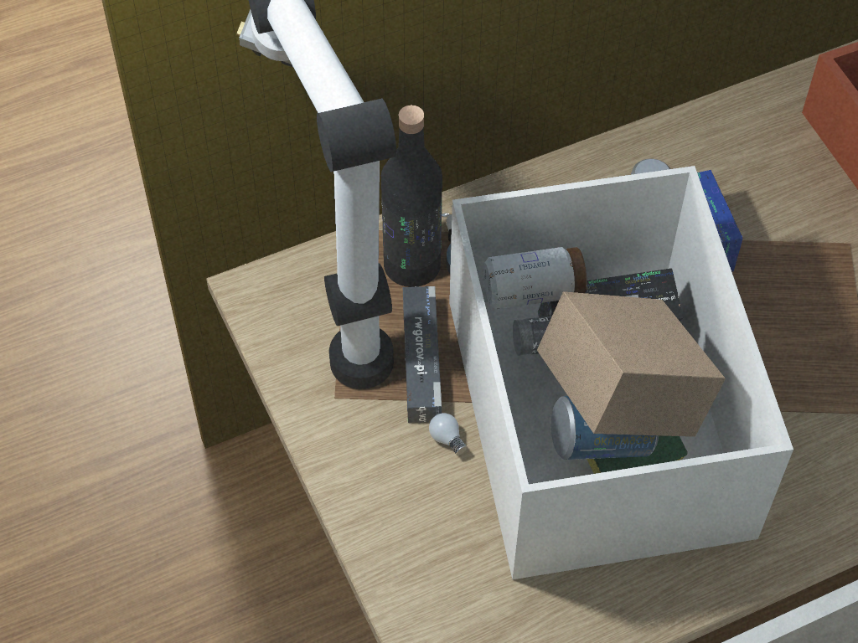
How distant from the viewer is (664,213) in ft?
6.65

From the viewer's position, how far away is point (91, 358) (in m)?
3.07

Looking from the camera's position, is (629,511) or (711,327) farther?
(711,327)

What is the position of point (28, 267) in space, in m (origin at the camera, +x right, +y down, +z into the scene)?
(-0.787, -0.106, 3.186)

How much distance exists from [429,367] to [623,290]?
0.26 m

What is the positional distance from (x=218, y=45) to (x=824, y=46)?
3.854 ft

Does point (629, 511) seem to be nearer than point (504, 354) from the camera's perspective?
Yes

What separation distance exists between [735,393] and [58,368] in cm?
156.2

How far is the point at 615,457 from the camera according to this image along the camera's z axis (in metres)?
1.90

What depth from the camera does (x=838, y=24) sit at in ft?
9.13

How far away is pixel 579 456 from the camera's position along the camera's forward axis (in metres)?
1.88

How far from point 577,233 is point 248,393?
102.0 centimetres

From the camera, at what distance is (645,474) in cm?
173.8

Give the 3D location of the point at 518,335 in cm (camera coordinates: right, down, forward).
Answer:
(10.7, 1.7, 193.4)

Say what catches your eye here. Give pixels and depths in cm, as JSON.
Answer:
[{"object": "bulb", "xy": [447, 432], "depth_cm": 198.0}, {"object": "jar", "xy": [534, 276], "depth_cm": 192.9}]

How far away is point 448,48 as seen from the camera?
237.5cm

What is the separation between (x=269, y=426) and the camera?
298.9 cm

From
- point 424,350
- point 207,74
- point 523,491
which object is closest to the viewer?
point 523,491
